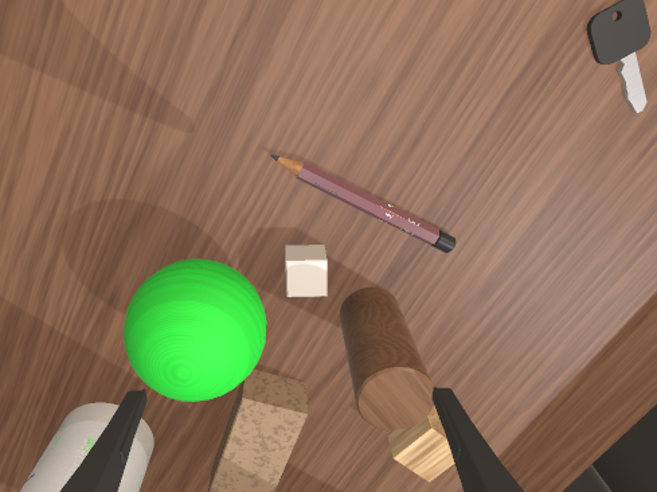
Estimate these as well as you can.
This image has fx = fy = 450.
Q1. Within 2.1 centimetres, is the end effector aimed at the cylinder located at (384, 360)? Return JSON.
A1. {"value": false}

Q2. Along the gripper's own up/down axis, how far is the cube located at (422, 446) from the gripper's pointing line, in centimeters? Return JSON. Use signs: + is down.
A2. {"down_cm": 11.5}

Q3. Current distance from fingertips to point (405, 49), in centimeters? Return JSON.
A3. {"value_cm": 15.5}

